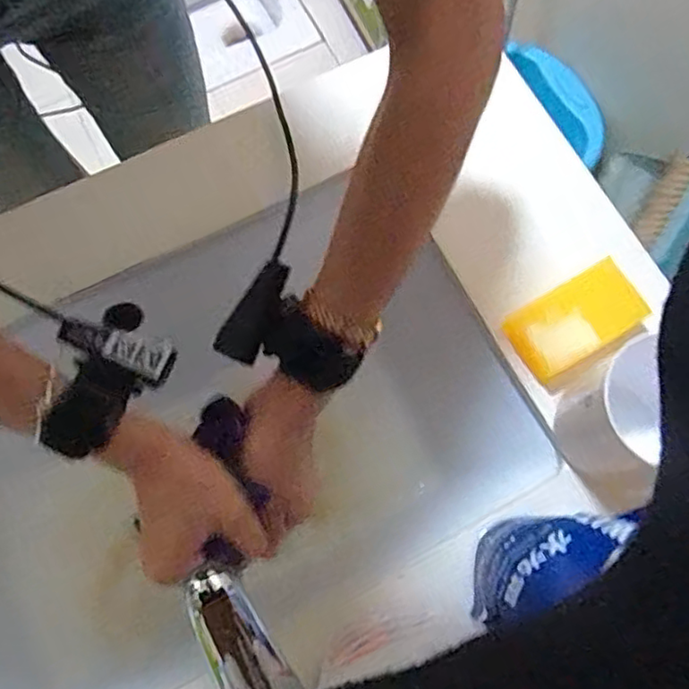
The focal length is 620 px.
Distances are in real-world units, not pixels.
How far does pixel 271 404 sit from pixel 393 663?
25.1 cm

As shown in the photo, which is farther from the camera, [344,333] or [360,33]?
[360,33]

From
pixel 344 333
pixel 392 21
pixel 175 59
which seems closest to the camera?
pixel 392 21

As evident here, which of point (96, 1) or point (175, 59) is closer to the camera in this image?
point (96, 1)

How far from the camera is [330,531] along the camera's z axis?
566 mm

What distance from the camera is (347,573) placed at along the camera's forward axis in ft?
1.793

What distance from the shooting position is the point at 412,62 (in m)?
0.325

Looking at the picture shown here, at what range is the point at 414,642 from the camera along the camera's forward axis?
1.652ft

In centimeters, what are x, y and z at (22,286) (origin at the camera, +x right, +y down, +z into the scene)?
(-36.9, -6.6, 71.5)

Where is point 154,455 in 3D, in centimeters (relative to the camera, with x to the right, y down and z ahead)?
(-12.1, 7.0, 39.5)

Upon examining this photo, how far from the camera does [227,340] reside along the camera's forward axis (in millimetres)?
409

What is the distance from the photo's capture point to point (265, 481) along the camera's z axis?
1.298 feet

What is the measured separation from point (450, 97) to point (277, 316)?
0.167 m

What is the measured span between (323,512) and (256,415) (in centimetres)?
20.6

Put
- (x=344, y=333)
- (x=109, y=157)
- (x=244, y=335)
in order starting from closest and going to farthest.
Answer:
(x=344, y=333), (x=244, y=335), (x=109, y=157)

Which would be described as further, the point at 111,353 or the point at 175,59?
the point at 175,59

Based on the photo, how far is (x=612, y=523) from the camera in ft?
0.948

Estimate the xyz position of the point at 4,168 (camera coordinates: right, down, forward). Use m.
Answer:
(-0.343, -0.178, 0.629)

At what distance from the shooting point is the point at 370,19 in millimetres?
1481

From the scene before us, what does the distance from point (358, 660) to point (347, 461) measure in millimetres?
168

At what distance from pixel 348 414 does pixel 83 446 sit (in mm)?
277

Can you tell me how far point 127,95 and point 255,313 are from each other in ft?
1.238

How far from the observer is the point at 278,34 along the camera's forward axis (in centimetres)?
165.3
